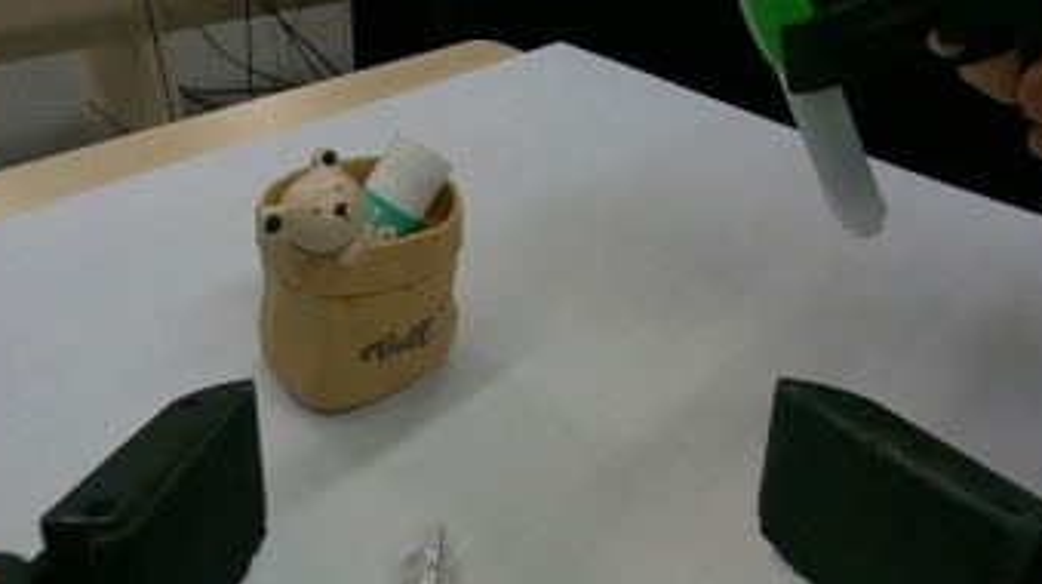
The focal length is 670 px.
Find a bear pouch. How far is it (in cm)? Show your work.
Position in the image: (355, 321)
Edge pixels: (260, 327), (452, 283)
Size in pixels = √((452 - 260)² + (327 - 283)²) = 197 px
True size ≈ 7.9 cm
Distance = focal length · true size / size in pixels = 670 · 7.9 / 197 = 26.9 cm
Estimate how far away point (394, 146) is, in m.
0.251
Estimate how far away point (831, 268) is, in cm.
38.1
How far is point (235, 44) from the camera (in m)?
2.057
